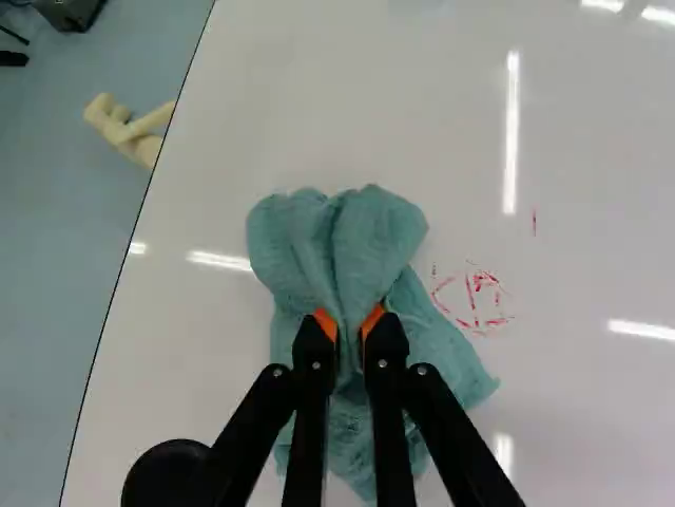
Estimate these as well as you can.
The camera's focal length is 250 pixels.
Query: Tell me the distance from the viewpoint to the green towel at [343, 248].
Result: About 176 mm
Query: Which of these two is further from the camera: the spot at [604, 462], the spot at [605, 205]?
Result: The spot at [605, 205]
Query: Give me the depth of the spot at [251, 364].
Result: About 202 mm
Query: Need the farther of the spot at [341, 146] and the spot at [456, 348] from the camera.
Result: The spot at [341, 146]
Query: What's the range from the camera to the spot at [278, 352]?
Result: About 183 mm
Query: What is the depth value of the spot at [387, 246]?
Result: About 186 mm
